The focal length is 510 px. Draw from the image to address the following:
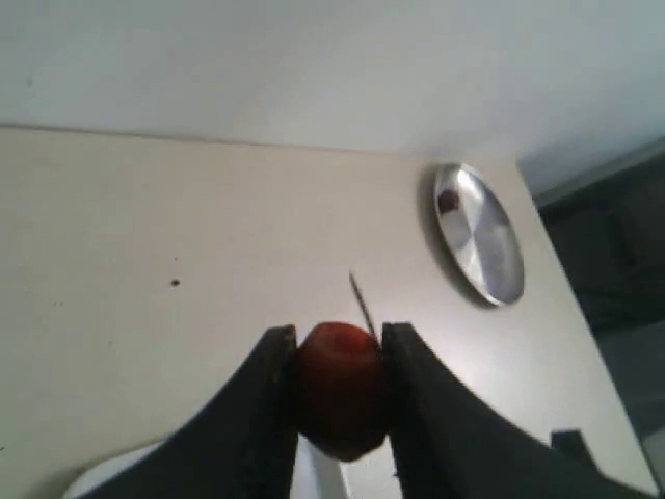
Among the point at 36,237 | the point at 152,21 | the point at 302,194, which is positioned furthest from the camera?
the point at 302,194

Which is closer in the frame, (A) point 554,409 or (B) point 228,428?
(B) point 228,428

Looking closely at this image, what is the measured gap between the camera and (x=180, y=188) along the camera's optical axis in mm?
380

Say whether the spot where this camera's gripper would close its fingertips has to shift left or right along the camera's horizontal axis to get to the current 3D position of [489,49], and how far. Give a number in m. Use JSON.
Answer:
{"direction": "right", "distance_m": 0.138}

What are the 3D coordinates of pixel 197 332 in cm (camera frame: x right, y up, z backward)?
(-8.9, -7.1, -34.4)

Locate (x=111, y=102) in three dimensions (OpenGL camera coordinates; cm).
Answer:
(-13.9, 7.8, -32.6)

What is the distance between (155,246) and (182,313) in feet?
0.160

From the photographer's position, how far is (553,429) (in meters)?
0.625

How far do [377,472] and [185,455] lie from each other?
0.378m

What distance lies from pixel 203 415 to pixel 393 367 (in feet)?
0.127

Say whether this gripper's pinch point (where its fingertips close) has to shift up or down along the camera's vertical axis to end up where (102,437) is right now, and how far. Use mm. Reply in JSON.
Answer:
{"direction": "down", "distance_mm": 82}

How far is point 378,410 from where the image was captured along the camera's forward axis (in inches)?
3.91

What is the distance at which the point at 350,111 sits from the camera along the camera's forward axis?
465 mm

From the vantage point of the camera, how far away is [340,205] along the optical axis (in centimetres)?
50.5

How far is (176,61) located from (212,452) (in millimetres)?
284

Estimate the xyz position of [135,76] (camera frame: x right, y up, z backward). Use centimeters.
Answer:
(-11.7, 9.0, -30.9)

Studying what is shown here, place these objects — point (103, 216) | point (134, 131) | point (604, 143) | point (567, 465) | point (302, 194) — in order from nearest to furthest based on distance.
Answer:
point (567, 465) < point (103, 216) < point (134, 131) < point (302, 194) < point (604, 143)

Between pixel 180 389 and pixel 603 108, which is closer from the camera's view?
pixel 180 389

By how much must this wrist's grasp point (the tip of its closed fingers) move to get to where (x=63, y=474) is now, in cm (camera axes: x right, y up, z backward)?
(-13.6, -9.4, -14.1)

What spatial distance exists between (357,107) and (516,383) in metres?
0.382

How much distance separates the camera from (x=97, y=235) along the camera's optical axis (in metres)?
0.323

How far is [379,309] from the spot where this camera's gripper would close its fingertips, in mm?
372

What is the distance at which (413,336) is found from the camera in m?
0.107

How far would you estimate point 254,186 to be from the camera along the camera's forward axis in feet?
1.421

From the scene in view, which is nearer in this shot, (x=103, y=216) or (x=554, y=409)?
(x=103, y=216)

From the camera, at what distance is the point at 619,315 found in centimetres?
206.5

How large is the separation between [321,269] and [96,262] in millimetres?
193
